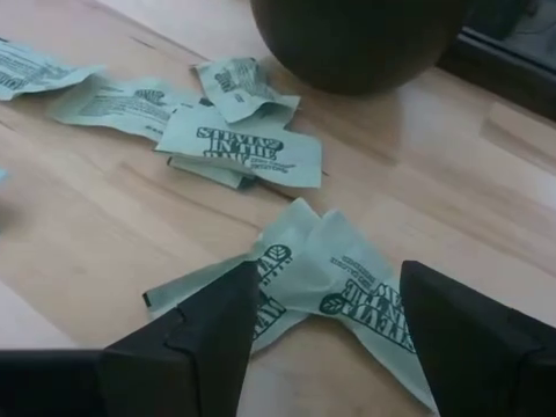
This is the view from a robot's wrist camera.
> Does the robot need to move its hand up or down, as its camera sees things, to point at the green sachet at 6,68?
up
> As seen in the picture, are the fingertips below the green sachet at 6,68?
yes
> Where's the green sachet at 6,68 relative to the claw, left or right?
left
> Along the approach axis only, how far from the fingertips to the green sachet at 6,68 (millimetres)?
roughly 74 mm
